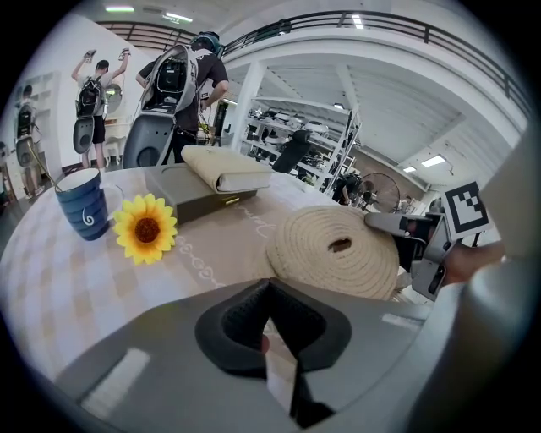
[request] Taking depth into account, what's the distance between pixel (237, 125) and pixel (153, 218)?
Options: 276.6cm | 154.0cm | 496.8cm
[reply] 276.6cm
[request] Work out how far pixel (273, 112) is from the camera's viewpoint.
Options: 298.8cm | 187.8cm | 475.4cm
[reply] 187.8cm
[request] What depth would a depth sensor at the camera report for pixel (171, 248)?
Options: 15.6cm | 10.8cm
[reply] 15.6cm
[request] please estimate depth for pixel (237, 125)
Options: 219.4cm | 64.7cm | 35.1cm | 119.2cm
[reply] 219.4cm
[request] Taking pixel (227, 216) as the reference, how far behind it is pixel (281, 106) in depth?
Options: 234.5cm | 119.6cm | 167.5cm
[reply] 167.5cm
